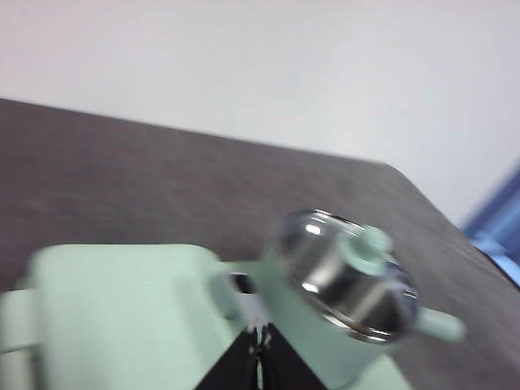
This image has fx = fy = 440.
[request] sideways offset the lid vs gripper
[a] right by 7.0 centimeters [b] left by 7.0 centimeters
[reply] [a] right by 7.0 centimeters
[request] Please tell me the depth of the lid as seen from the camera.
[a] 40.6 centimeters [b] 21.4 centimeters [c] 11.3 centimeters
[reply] [a] 40.6 centimeters
